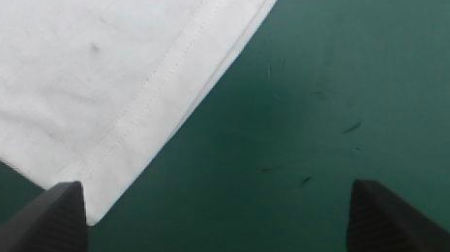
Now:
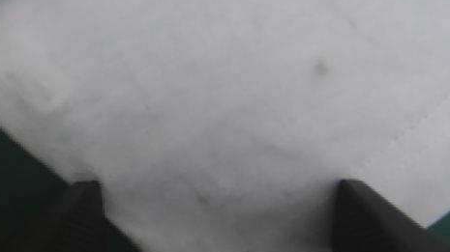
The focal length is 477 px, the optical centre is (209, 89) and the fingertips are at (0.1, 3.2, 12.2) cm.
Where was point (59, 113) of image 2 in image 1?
out of view
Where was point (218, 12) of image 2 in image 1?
[32, 29]
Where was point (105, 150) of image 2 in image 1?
out of view
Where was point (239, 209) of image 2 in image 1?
[73, 137]
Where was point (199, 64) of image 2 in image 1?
[29, 58]
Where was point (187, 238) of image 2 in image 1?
[46, 159]
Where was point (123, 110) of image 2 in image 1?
out of view
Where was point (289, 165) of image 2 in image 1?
[94, 106]
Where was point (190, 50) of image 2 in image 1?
[22, 52]
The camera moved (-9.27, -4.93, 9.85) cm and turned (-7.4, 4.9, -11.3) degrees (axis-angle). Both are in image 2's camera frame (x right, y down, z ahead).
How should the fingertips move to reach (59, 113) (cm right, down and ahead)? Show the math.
Match in image 1: out of view, so can't triangulate
Estimated depth ≈ 11.1 cm
Right of the camera = (x - centre x) * depth / focal length = (59 - 209) * 11.1 / 477 = -3.5 cm
Down from the camera = (y - centre y) * depth / focal length = (113 - 89) * 11.1 / 477 = 0.6 cm
From the fingertips = (right, down, depth) - fingertips = (-3.5, 0.6, 11.1) - (0.1, 3.2, 12.2) = (-3.6, -2.6, -1.1) cm
Between the fingers? no
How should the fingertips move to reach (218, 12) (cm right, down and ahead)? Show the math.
Match in image 1: (32, 29)
Lens distortion: small
Without the rotation = (32, 29) rotated by (7.4, -4.9, 11.3) degrees = (1, -78)
Disparity in x = 1 - 218 = -217 px
Pixels from centre = 1 - 209 = -208 px
Depth = (focal length * move right - pixels from centre * move ahead) / disparity = (477 * (-9.27) - (-208) * 9.85) / (-217) = (-4421.79 - (-2048.8)) / (-217) = -2372.99 / (-217) = 10.9 cm
Right of the camera = (x - centre x) * depth / focal length = (218 - 209) * 10.9 / 477 = 0.2 cm
Down from the camera = (y - centre y) * depth / focal length = (12 - 89) * 10.9 / 477 = -1.8 cm
From the fingertips = (right, down, depth) - fingertips = (0.2, -1.8, 10.9) - (0.1, 3.2, 12.2) = (0.1, -5.0, -1.3) cm
Between the fingers? no
